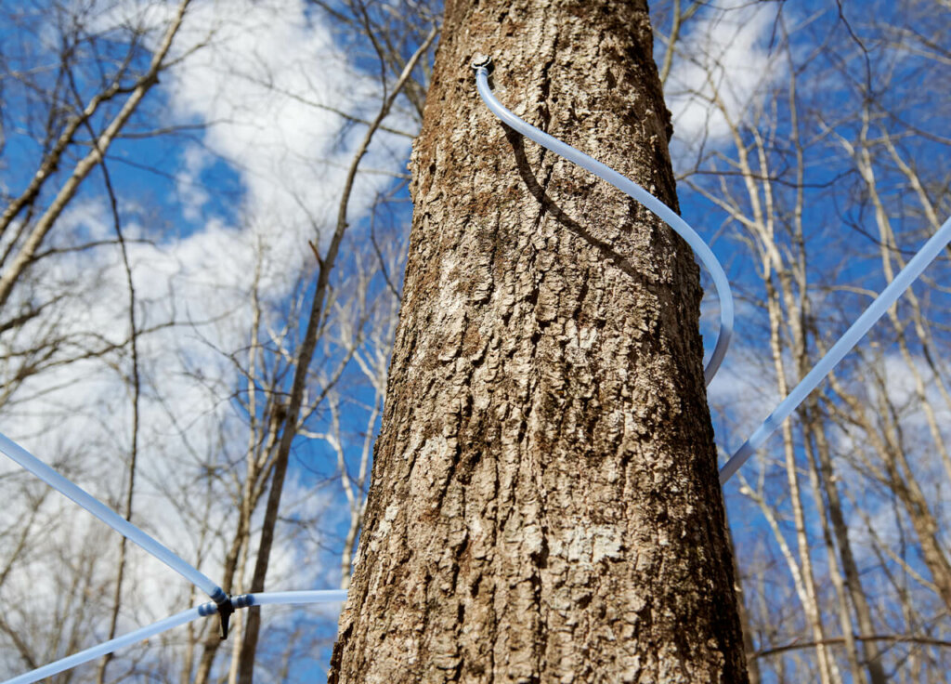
Query: How far into the scene is the white plastic tube @ column 641, row 199, counting from the camera? No need to be exact.
Result: Roughly 612 millimeters
Query: How much distance separates the camera from pixel column 548, row 523? No need to be exact.
Result: Roughly 493 millimeters
Query: Please report the distance between the lens and pixel column 606, row 40. No need to be exact.
Result: Roughly 736 millimeters
Query: How much distance separates the camera from pixel column 664, row 447? No need to be exact.
Result: Roughly 525 millimeters
